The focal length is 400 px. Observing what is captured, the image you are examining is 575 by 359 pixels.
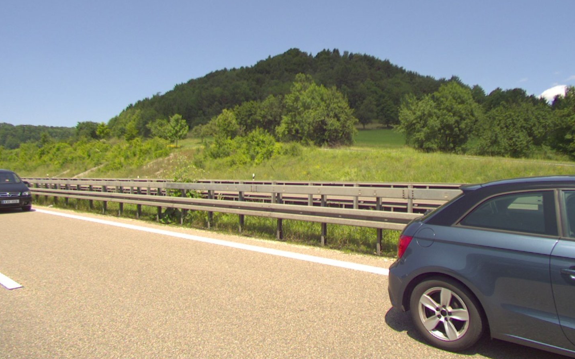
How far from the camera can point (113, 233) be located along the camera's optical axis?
32.2 ft

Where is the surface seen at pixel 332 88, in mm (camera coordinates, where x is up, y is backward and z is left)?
(14209, -64098, -7354)

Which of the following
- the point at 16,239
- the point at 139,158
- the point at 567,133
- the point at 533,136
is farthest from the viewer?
the point at 139,158

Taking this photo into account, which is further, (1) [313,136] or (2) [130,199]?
(1) [313,136]

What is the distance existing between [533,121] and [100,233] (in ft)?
185

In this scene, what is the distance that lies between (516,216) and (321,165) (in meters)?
35.9

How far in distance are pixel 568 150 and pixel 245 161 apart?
41.5m

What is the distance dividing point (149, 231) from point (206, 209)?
148 centimetres

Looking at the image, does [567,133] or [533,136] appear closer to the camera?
[567,133]

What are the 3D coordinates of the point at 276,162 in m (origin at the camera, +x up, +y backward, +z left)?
(1.92, -45.27, 1.20)

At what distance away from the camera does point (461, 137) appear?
54.2 m

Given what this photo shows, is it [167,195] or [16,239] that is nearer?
[16,239]

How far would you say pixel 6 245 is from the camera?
27.7 feet

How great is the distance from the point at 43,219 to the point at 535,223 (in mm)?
14288

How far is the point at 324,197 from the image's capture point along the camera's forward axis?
8.42 m

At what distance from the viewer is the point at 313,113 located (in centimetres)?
6287

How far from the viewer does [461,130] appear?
54.3 metres

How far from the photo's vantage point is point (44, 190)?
20.0m

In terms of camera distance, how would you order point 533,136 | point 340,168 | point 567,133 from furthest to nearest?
point 533,136 > point 567,133 > point 340,168

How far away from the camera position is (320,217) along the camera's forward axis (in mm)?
8050

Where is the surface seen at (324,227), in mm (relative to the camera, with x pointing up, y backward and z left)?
(-983, -8429, -786)

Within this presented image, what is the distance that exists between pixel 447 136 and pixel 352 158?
2343cm

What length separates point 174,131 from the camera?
224 feet
